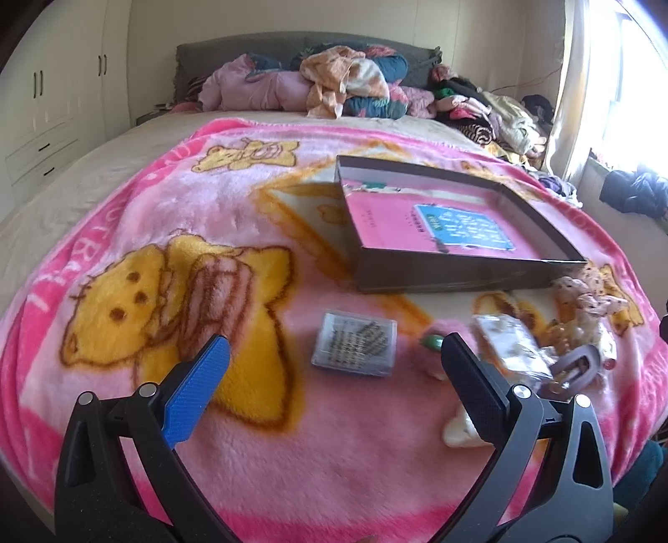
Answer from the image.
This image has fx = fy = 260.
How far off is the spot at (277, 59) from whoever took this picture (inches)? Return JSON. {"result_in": 55.2}
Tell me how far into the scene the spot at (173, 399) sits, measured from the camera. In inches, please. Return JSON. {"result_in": 2.4}
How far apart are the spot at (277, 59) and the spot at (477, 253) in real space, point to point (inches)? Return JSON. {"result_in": 78.0}
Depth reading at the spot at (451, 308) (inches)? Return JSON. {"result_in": 7.3}
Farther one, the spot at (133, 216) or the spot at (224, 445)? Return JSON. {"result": "spot at (133, 216)"}
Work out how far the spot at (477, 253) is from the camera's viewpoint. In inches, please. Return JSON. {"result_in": 9.7}
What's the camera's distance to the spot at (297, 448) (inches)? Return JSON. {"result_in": 4.2}
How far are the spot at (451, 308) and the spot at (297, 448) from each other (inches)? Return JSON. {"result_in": 5.9}
